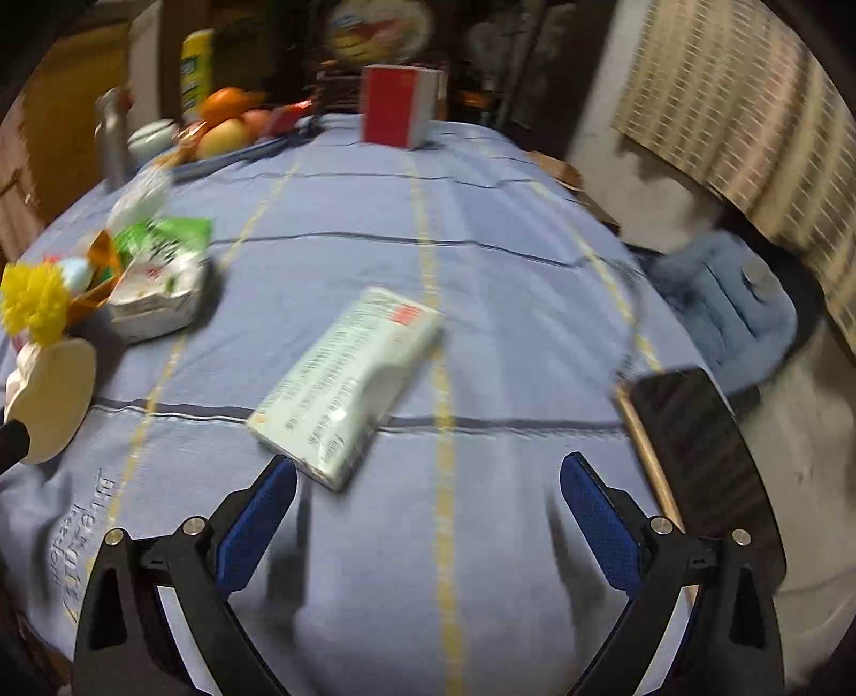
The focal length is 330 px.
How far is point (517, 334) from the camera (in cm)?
20.0
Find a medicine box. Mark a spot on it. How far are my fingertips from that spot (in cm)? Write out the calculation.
Where the fingertips would meet: at (432, 456), depth ≈ 12.9 cm
Medicine box: at (343, 386), depth ≈ 13.8 cm
Ahead = object depth − fingertip depth = 13.8 − 12.9 = 0.9 cm
Right of the fingertips ≈ -3.8 cm
Down from the fingertips ≈ -2.8 cm
Total distance = √(ahead² + right² + down²) = √(0.9² + (-3.8)² + (-2.8)²) = 4.8 cm
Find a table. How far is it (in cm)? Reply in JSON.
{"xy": [509, 300], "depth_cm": 22.0}
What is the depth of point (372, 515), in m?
0.122
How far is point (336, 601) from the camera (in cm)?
9.5
